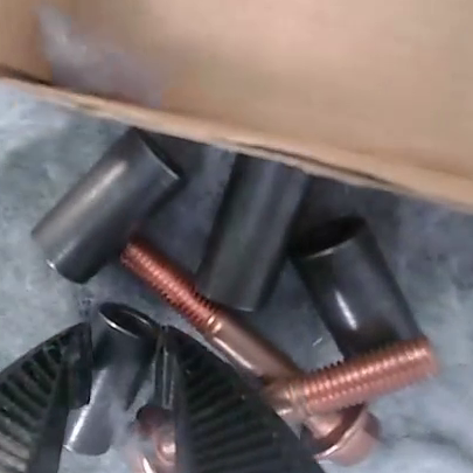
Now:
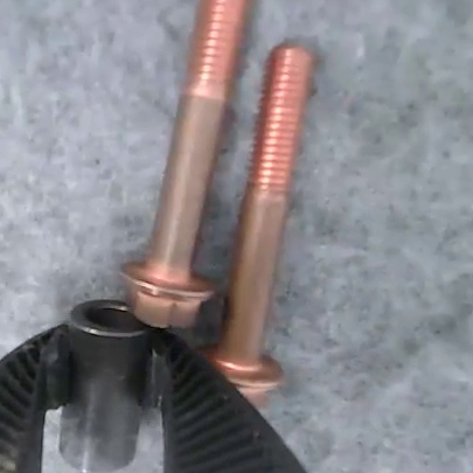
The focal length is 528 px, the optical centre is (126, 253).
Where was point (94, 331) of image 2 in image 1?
moved
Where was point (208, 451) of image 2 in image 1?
on the gripper
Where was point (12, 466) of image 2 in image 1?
on the gripper
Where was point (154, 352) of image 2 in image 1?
on the gripper
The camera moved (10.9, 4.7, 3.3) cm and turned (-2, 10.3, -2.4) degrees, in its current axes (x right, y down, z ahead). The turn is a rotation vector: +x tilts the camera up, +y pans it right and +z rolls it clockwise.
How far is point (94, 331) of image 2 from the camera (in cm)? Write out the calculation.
In image 1: it moved, so can't triangulate
Estimated depth: about 11.4 cm
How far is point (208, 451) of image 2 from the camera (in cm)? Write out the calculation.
In image 1: it moves with the camera, so can't triangulate
Estimated depth: about 9.0 cm
